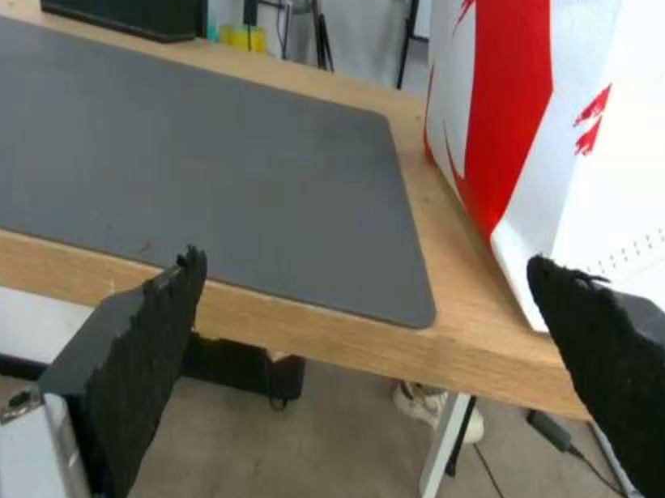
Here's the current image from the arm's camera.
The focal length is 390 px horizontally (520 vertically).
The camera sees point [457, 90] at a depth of two hundred fifty-six millimetres.
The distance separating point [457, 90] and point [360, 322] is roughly one hundred forty-four millimetres.
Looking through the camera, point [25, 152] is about two hundred forty-nine millimetres away.
